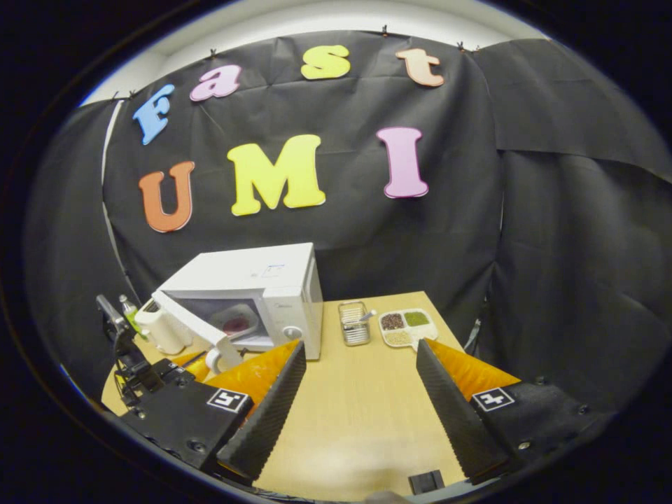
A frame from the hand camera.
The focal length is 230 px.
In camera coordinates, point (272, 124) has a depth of twenty-eight inches.
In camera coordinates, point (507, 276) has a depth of thirty-three inches.
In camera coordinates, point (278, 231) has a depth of thirty-four inches.
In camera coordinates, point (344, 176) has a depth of thirty-one inches.
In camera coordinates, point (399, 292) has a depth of thirty-eight inches.
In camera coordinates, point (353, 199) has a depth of thirty-three inches.
